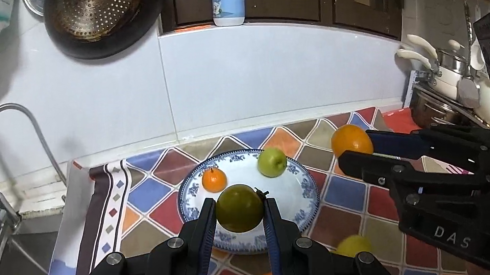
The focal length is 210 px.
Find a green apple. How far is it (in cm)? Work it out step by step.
Pixel: (272, 162)
Opposite edges: (257, 162), (287, 162)
Apparent span = 287 - 257 = 30 px
Actual span ≈ 5.1 cm
Depth = focal length × actual span / apparent span = 210 × 5.1 / 30 = 35.7 cm
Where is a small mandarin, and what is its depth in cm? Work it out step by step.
Pixel: (214, 180)
Opposite edges: (201, 179), (227, 179)
Apparent span = 227 - 201 = 26 px
Actual span ≈ 4.0 cm
Depth = focal length × actual span / apparent span = 210 × 4.0 / 26 = 32.3 cm
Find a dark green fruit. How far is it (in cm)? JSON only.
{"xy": [240, 208], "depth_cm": 10.4}
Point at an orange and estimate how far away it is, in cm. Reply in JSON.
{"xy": [351, 140], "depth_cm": 13.2}
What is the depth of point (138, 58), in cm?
29.5
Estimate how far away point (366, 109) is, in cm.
48.2
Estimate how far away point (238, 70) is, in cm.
36.2
